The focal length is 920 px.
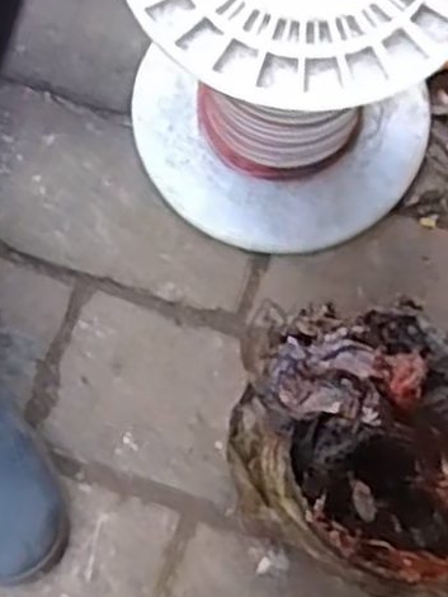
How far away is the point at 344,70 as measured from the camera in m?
0.461

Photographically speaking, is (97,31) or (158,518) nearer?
(158,518)

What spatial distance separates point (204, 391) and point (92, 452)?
8.8cm

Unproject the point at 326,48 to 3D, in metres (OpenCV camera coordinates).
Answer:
(0.052, -0.126, 0.461)

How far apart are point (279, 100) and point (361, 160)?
22.7cm

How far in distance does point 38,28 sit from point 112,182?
5.67 inches

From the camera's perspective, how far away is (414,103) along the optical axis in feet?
2.234

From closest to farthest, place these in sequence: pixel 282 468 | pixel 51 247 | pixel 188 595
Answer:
pixel 282 468 < pixel 188 595 < pixel 51 247

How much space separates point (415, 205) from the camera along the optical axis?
2.224 ft

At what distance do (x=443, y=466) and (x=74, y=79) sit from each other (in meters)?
0.422

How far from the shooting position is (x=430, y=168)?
683 mm

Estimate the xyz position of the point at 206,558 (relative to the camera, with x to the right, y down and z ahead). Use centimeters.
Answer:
(-1.2, 17.2, 61.9)

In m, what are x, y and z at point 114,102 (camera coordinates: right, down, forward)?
(-0.084, -0.151, 0.704)

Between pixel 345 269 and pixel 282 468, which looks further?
pixel 345 269

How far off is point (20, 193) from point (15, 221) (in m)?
0.022

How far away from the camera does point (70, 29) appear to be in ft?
2.356

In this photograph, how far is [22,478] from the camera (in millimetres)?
586

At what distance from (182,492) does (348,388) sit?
0.211m

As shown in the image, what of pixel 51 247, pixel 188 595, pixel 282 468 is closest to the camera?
pixel 282 468

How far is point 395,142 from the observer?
2.215ft

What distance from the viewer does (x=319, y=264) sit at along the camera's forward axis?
67.0cm

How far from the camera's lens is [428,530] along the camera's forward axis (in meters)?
0.531

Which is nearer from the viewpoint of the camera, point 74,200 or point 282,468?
point 282,468
